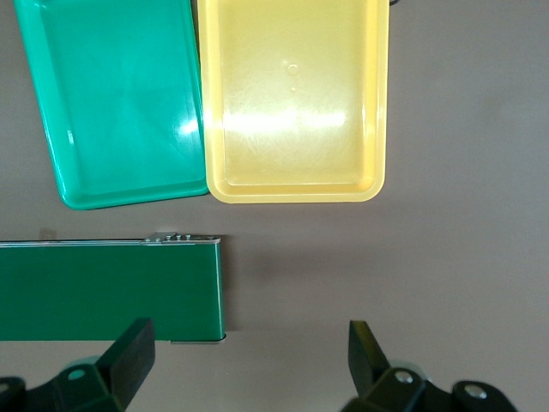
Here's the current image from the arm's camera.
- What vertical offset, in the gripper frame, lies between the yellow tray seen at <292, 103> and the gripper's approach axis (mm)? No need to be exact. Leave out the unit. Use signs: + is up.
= +177
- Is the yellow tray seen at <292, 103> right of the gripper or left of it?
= right
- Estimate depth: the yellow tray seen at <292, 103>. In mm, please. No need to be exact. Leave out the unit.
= 503
